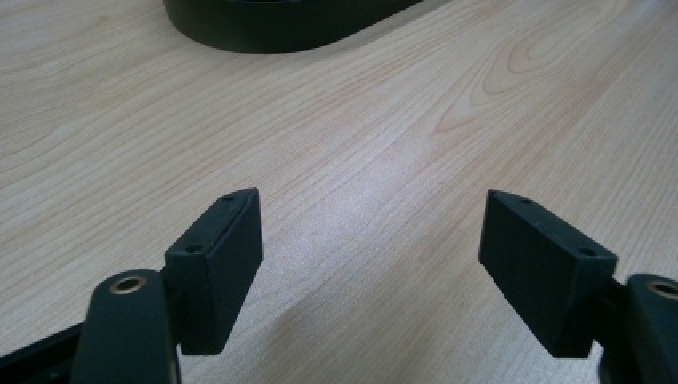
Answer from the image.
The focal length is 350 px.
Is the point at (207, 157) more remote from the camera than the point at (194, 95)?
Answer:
no
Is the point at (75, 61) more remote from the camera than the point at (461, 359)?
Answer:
yes
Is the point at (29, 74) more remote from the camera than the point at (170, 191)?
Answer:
yes
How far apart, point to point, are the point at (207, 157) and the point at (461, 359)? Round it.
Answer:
13 cm
